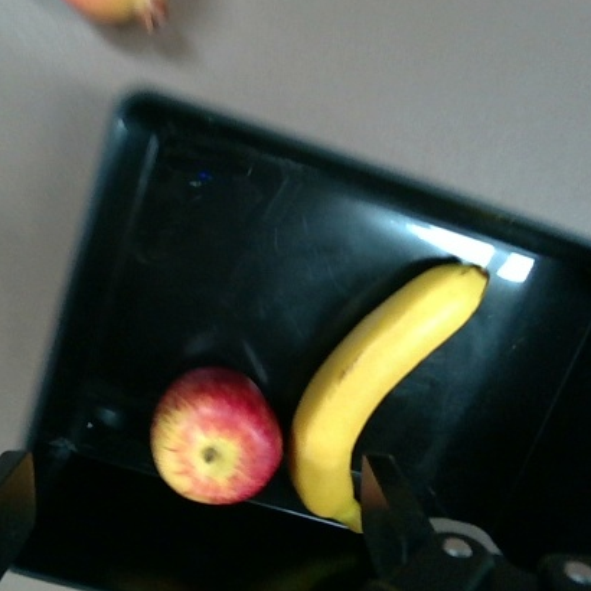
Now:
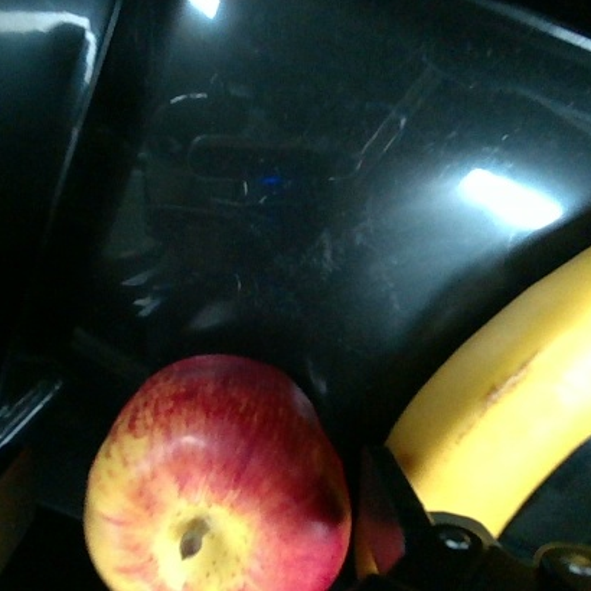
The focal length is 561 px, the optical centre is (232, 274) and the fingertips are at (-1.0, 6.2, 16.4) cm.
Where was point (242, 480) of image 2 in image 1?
[231, 424]
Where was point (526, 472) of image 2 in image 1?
[361, 410]
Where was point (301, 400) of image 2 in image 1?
[253, 386]
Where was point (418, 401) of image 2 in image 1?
[312, 382]
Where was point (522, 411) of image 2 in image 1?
[356, 381]
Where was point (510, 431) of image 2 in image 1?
[352, 392]
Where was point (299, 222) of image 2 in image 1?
[245, 294]
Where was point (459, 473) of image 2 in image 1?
[330, 414]
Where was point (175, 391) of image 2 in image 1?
[193, 387]
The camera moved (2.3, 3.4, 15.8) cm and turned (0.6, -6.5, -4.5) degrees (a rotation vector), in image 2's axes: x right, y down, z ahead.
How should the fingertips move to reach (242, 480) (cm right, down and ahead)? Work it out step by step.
Match in image 1: (231, 424)
Lens distortion: small
Corrected for the turn = (231, 424) rotated by (-0.6, 6.5, 4.5) degrees = (283, 433)
Shift in y = 433 - 480 = -47 px
Pixels from centre = 433 - 274 = 159 px
Depth = (focal length * move down - pixels from centre * move ahead) / shift = (561 * 3.4 - 159 * 15.8) / (-47) = (1907.4 - 2512.2) / (-47) = -604.8 / (-47) = 12.9 cm
Right of the camera = (x - centre x) * depth / focal length = (242 - 232) * 12.9 / 561 = 0.2 cm
Down from the camera = (y - centre y) * depth / focal length = (480 - 274) * 12.9 / 561 = 4.7 cm
From the fingertips = (right, down, depth) - fingertips = (0.2, 4.7, 12.9) - (-1.0, 6.2, 16.4) = (1.2, -1.5, -3.5) cm
Is that point where the fingertips would close? maybe
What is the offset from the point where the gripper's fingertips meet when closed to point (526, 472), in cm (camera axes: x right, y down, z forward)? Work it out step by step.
Match in image 1: (361, 410)
Lens distortion: small
Corrected for the turn = (361, 410) rotated by (-0.6, 6.5, 4.5) degrees = (419, 433)
Shift in x = 419 - 526 = -107 px
Pixels from centre = 419 - 232 = 187 px
Depth = (focal length * move right - pixels from centre * move ahead) / shift = (561 * 2.3 - 187 * 15.8) / (-107) = (1290.3 - 2954.6) / (-107) = -1664.3 / (-107) = 15.6 cm
Right of the camera = (x - centre x) * depth / focal length = (526 - 232) * 15.6 / 561 = 8.2 cm
Down from the camera = (y - centre y) * depth / focal length = (472 - 274) * 15.6 / 561 = 5.5 cm
From the fingertips = (right, down, depth) - fingertips = (8.2, 5.5, 15.6) - (-1.0, 6.2, 16.4) = (9.2, -0.7, -0.8) cm
Is that point where the fingertips would close? no
